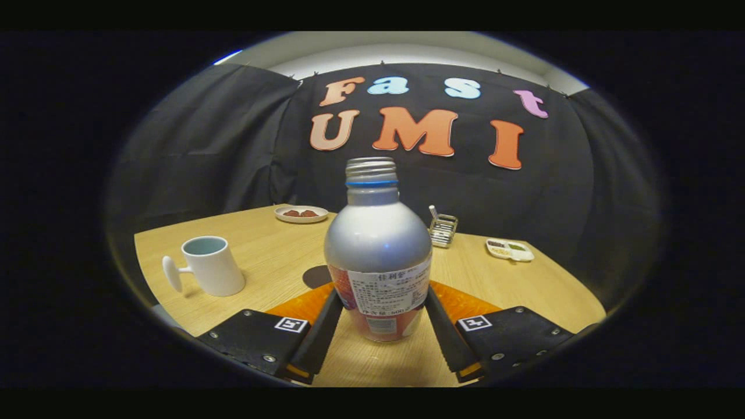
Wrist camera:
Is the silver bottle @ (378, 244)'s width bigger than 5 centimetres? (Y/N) Y
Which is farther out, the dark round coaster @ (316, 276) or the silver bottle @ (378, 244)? the dark round coaster
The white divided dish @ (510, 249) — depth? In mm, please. about 491 millimetres
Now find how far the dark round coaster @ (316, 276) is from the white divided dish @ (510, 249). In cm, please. about 55.7 centimetres
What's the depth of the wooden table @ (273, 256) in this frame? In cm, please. about 36.9 centimetres
